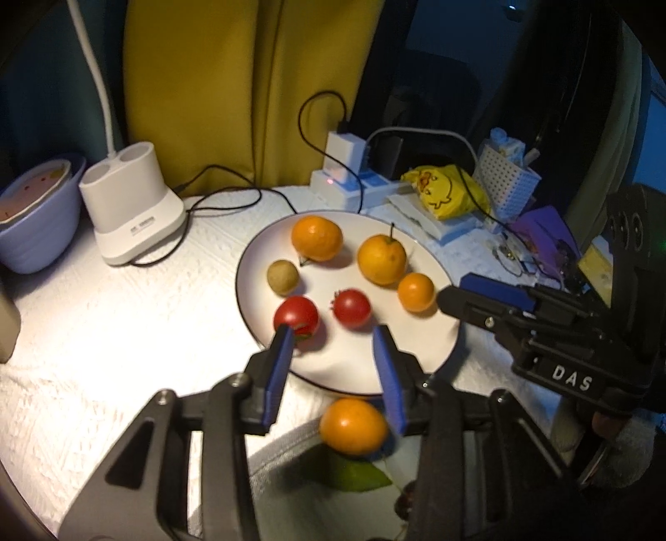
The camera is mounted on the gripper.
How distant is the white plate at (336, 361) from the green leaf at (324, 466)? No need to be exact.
about 3 inches
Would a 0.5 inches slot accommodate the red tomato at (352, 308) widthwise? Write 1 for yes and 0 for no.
0
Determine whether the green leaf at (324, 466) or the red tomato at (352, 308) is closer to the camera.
the green leaf
